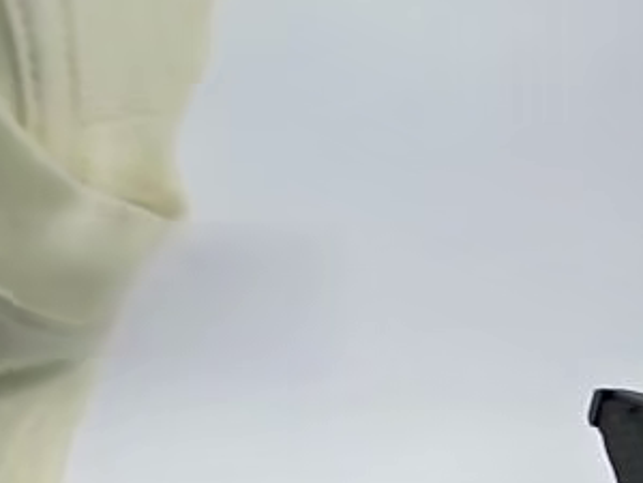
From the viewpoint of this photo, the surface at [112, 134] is 107 millimetres away.
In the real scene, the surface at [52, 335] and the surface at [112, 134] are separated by 34 millimetres, point to point.
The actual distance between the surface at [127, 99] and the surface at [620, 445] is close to 92 millimetres.
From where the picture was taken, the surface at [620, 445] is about 90 millimetres away.
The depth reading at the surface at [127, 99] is 110 millimetres.
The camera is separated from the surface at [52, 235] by 95 millimetres.
